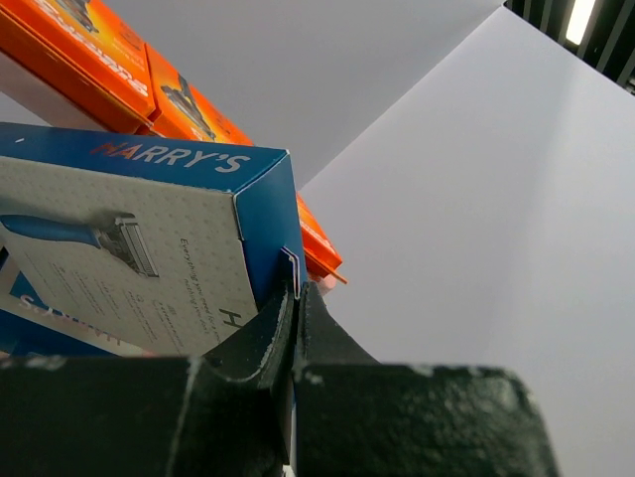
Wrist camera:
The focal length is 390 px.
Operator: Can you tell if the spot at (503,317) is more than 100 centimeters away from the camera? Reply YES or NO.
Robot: NO
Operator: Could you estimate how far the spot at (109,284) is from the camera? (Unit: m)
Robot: 0.18 meters
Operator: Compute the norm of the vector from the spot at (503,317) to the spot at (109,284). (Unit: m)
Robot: 0.69 meters
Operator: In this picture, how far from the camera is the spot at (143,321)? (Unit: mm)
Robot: 186 millimeters
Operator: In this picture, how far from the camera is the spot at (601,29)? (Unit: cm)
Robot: 225 centimeters
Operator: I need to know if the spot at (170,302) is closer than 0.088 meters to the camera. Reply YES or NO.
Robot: NO
